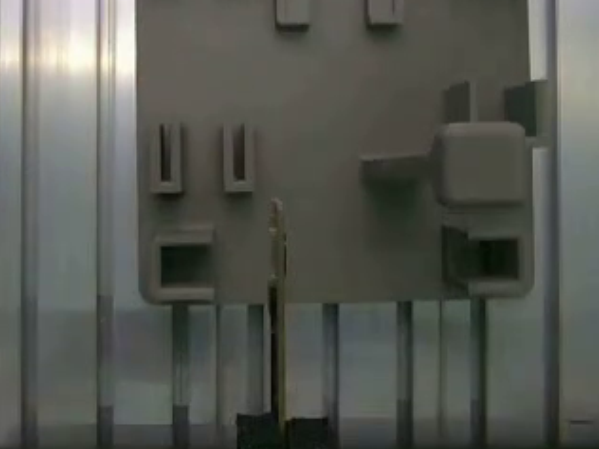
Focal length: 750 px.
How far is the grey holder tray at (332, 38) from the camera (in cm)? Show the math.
Actual span ≈ 20.1 cm
Edge pixels: (137, 98), (542, 94)
Span in the image = √((542 - 137)² + (98 - 94)²) = 405 px
Distance = focal length · actual span / span in the image = 750 · 20.1 / 405 = 37.2 cm
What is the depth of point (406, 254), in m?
0.394
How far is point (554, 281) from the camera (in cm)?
40.2
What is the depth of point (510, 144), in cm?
25.5
